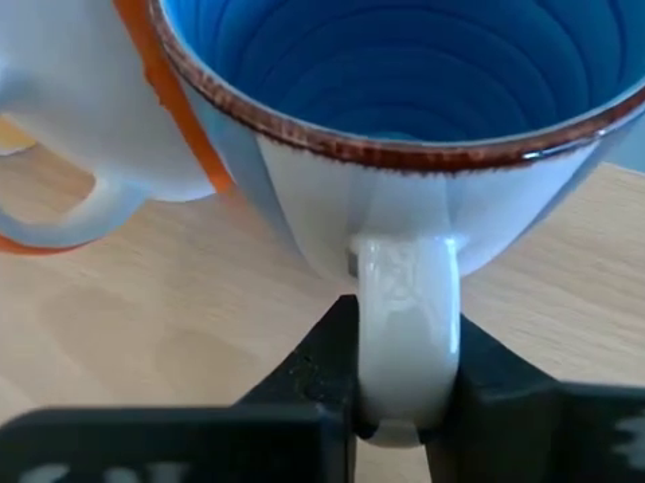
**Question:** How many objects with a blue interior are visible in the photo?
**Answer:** There is one object with a blue interior.

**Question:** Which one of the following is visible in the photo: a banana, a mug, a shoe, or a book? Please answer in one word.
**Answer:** Mug

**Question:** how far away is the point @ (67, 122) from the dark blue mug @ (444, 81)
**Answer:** 101 mm.

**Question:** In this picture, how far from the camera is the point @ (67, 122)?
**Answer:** 103 mm.

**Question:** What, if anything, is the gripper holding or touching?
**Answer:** The gripper's jaws are around the white handle of a mug that has a brown rim.

